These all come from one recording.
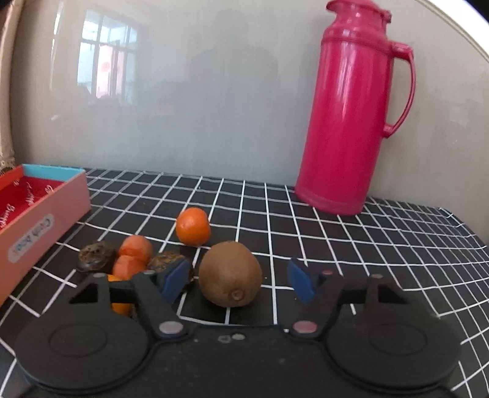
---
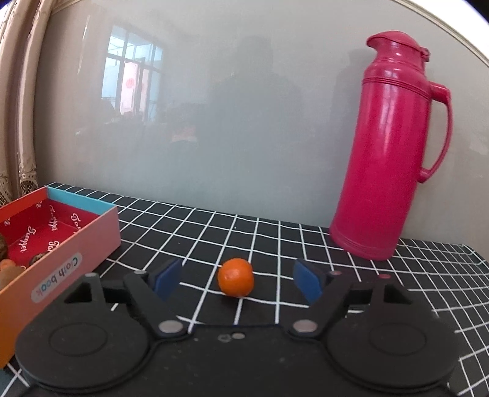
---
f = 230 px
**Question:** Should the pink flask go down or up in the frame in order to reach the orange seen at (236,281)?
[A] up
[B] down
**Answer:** [B] down

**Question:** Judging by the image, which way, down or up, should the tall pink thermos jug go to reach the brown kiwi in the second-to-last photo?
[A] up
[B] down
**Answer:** [B] down

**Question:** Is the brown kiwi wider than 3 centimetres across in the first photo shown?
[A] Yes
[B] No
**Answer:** [A] Yes

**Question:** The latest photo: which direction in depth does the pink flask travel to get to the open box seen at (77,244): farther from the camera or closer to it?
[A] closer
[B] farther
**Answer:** [A] closer

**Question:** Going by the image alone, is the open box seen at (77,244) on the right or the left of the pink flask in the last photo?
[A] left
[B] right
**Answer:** [A] left

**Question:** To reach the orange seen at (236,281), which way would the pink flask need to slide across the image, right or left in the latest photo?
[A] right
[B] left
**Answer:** [B] left

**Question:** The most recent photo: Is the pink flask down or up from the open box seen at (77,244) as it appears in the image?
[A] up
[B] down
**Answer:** [A] up

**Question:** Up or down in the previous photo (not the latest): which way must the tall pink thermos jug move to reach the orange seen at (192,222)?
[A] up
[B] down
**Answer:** [B] down

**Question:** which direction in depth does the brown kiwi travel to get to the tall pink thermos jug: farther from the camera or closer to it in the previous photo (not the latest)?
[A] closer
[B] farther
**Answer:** [B] farther

